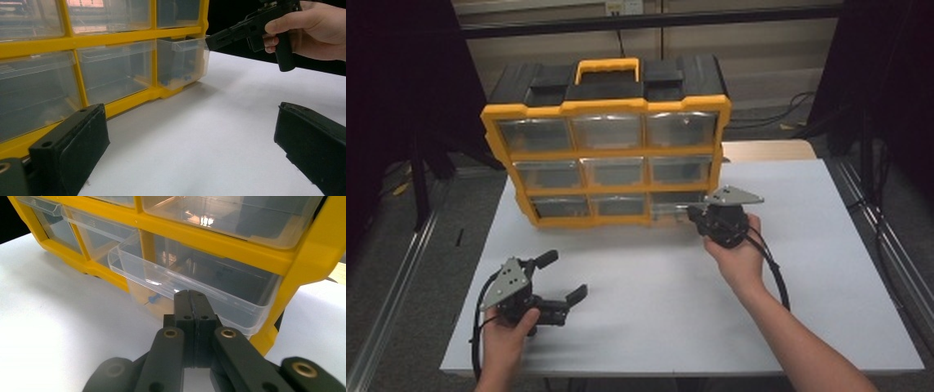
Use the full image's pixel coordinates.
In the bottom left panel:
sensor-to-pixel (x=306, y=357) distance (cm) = 18
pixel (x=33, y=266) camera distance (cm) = 30
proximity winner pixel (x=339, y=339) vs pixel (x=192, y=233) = pixel (x=192, y=233)
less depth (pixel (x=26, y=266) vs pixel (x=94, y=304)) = pixel (x=94, y=304)
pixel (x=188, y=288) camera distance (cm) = 12
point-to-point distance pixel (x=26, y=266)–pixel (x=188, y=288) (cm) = 32
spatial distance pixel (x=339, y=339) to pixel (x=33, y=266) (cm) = 44
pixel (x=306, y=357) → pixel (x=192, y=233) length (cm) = 17
